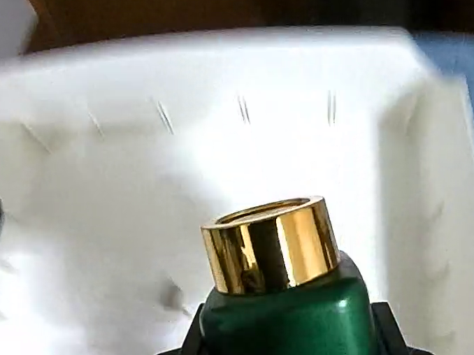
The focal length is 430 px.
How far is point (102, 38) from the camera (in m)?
1.346
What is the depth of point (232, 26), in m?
1.365
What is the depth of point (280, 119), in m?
0.293
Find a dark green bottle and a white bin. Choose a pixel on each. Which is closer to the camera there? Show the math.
Dark green bottle: at (286, 323), depth ≈ 8.6 cm
White bin: at (108, 149), depth ≈ 30.1 cm
Compare the depths: 8.6 < 30.1
Closer to the camera: dark green bottle
